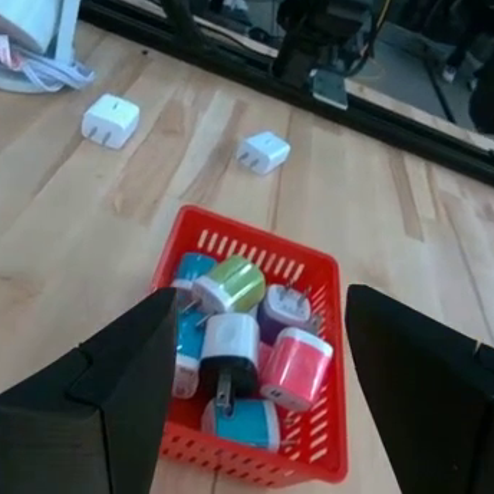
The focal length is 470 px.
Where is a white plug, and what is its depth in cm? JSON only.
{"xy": [111, 115], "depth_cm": 42.1}
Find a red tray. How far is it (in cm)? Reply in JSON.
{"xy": [210, 234], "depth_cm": 31.6}
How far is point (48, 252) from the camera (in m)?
0.321
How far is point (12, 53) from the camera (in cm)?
41.0
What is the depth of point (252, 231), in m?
0.315
